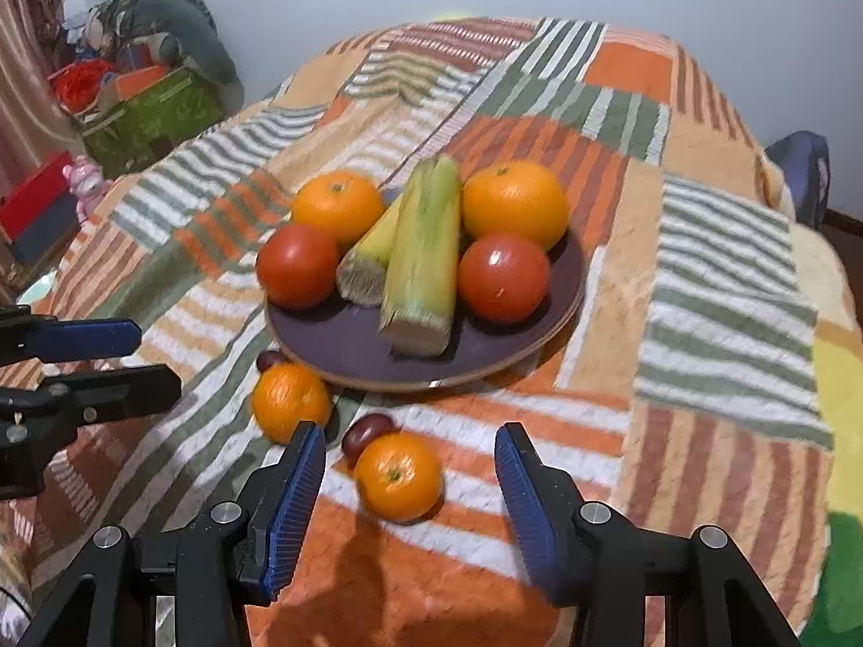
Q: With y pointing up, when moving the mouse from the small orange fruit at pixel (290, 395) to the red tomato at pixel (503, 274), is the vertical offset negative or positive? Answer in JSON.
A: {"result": "positive"}
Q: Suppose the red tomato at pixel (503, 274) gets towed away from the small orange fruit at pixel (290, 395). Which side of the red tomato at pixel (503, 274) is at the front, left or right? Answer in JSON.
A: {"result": "right"}
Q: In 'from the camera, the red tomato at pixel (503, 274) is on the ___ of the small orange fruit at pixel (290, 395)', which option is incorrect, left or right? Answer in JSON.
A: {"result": "left"}
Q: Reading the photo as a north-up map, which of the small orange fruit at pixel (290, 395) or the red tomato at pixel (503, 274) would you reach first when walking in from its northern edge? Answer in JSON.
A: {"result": "the red tomato"}
